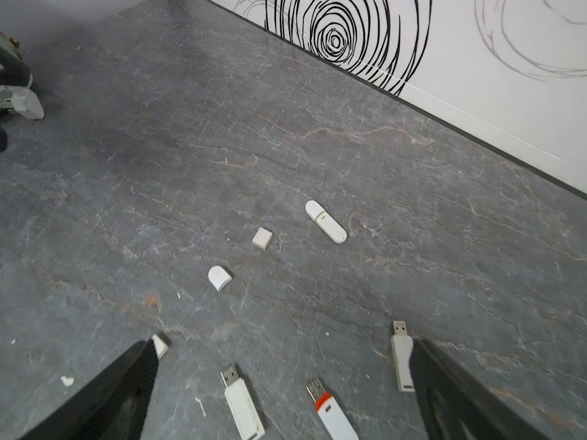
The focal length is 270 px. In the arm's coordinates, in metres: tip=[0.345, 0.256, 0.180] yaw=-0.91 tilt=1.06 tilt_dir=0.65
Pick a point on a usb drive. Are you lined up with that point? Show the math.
Usb drive: at (327, 403)
Where the gripper would land if it went straight down: (281, 378)
Gap right in the picture ≈ 0.040 m
Gap up in the picture ≈ -0.016 m
Picture right, in the arm's axes = (cos(yaw), sin(yaw)) = (cos(-0.91), sin(-0.91)) = (0.614, -0.790)
Picture up, in the arm's axes = (-sin(yaw), cos(yaw)) = (0.790, 0.614)
Move = gap right × picture right + gap up × picture up = 0.040 × (0.614, -0.790) + (-0.016) × (0.790, 0.614) = (0.012, -0.041) m
Target = tip + move = (0.345, 0.256) + (0.012, -0.041) = (0.357, 0.215) m
Distance to move = √(0.012² + (-0.041)²) = 0.043 m
Lined up (within 0.02 m)? 0.043 ≥ 0.02, so no
